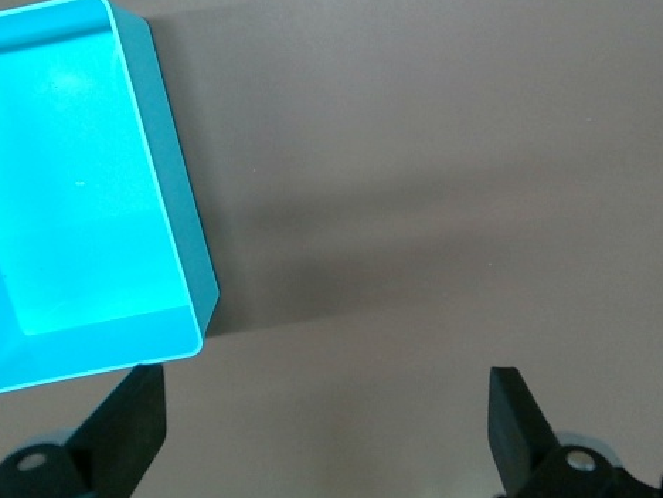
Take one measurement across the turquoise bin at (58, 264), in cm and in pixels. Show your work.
Real size: about 33.0 cm
Edge pixels: (4, 10), (80, 375)
Size in the image = sqrt((80 - 4)^2 + (375 - 10)^2) = 373 px
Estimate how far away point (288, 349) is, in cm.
59.7
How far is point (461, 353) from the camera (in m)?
0.60
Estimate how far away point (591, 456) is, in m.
0.11
